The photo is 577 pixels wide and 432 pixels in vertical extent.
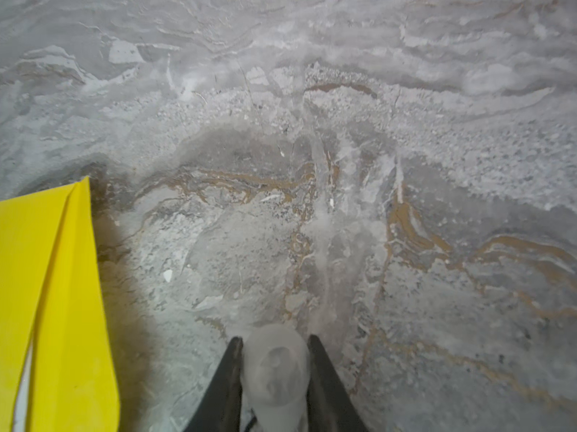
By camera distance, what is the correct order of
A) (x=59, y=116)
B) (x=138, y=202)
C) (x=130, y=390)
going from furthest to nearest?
(x=59, y=116), (x=138, y=202), (x=130, y=390)

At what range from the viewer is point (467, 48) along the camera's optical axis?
0.135m

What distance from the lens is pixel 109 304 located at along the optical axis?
124 millimetres

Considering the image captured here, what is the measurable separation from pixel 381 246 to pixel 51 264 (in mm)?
181

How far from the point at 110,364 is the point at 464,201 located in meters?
0.172

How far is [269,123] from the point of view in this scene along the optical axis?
0.458 ft

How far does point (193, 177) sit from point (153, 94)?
0.070 metres

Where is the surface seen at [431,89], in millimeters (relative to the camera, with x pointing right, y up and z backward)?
(75, 63, -132)

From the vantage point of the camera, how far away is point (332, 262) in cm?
11.6

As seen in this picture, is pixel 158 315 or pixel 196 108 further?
pixel 196 108

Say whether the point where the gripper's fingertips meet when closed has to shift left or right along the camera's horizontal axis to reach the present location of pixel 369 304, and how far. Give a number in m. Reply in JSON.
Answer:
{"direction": "right", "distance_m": 0.043}

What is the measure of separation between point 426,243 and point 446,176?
0.107 ft

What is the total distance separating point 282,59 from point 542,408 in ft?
0.628

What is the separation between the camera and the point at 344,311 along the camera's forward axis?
0.110 metres

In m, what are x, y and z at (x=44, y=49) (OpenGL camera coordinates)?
(-0.203, 0.131, -0.185)

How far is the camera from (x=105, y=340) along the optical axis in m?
0.106

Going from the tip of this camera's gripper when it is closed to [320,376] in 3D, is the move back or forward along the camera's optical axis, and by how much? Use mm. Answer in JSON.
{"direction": "back", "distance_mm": 22}

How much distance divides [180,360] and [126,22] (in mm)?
231

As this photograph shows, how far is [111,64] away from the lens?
17.0 cm

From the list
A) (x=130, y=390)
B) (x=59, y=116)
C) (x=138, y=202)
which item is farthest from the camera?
(x=59, y=116)

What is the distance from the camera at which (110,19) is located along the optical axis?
0.183m

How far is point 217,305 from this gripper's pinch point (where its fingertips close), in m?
0.037

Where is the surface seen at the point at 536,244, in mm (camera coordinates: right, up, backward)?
(102, -11, -108)

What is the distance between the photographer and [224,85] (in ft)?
0.495

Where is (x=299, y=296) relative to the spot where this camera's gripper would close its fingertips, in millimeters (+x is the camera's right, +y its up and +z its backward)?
(12, 14, -19)

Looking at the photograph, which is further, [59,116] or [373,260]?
[59,116]
